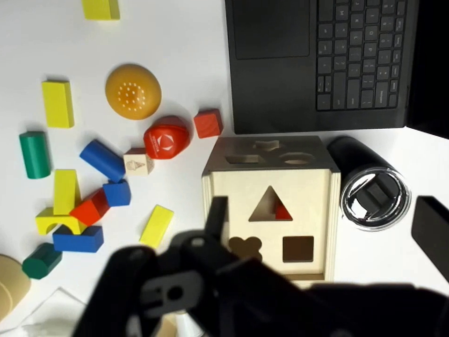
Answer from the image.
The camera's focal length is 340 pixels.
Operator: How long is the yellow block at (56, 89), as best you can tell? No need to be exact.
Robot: Approximately 6cm
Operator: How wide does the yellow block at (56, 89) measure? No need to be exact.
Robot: Approximately 3cm
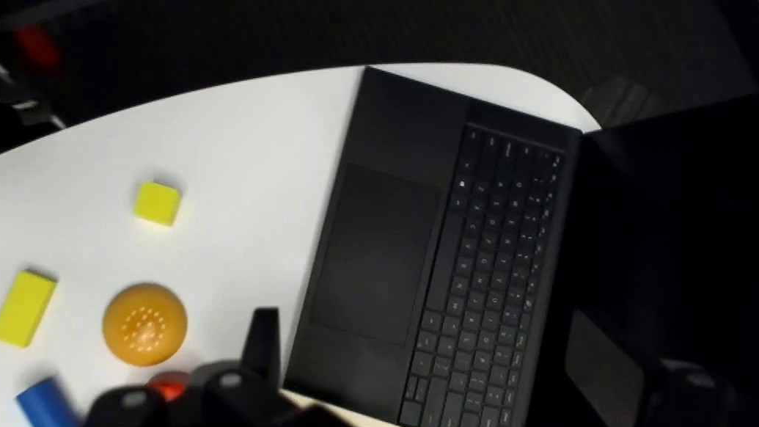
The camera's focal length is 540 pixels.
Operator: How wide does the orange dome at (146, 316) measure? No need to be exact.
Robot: Approximately 7cm
